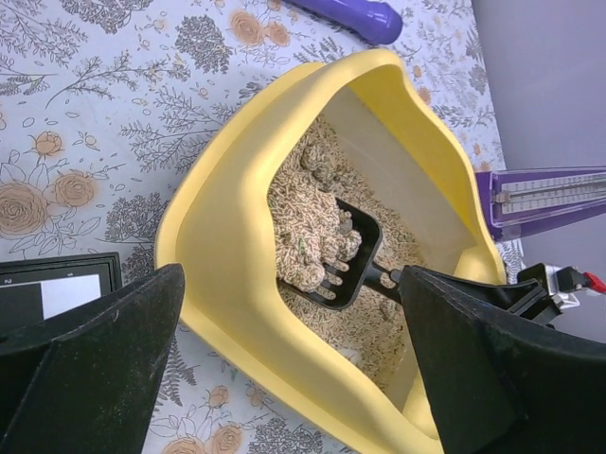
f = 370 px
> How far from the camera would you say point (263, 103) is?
11.1 inches.
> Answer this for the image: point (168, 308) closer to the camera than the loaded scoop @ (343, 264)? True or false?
True.
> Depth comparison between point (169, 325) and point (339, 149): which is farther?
Point (339, 149).
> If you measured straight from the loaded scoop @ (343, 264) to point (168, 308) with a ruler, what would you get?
9.2 inches.
